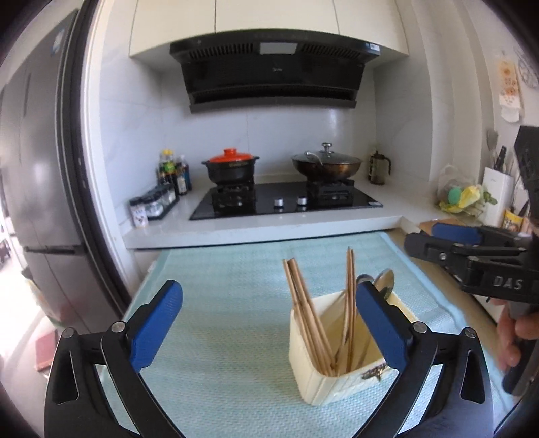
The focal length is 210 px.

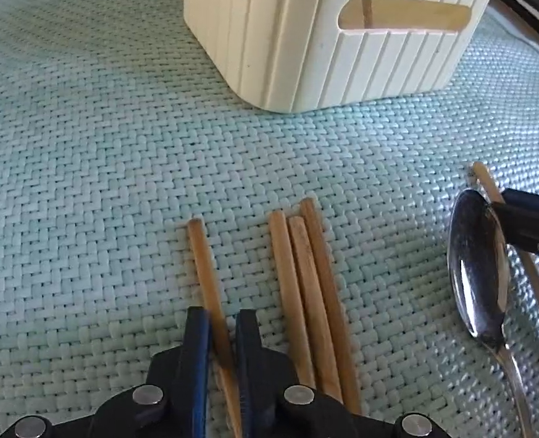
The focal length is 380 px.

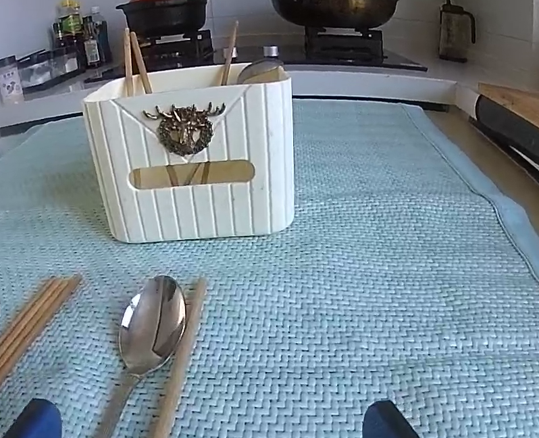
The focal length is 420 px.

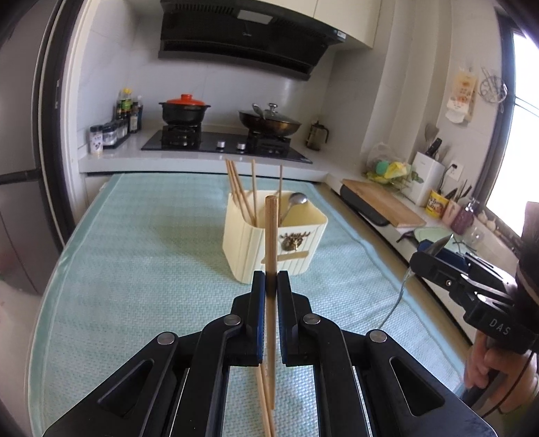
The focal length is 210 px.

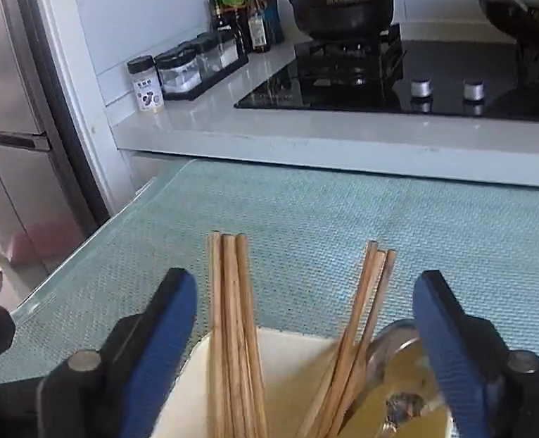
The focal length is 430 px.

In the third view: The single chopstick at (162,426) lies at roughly 178 mm from the camera.
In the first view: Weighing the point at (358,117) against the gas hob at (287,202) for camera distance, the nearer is the gas hob at (287,202).
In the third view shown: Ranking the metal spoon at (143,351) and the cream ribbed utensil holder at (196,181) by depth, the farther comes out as the cream ribbed utensil holder.
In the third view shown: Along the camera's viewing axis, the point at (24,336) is 231 mm out.
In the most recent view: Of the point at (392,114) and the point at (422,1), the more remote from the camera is the point at (422,1).
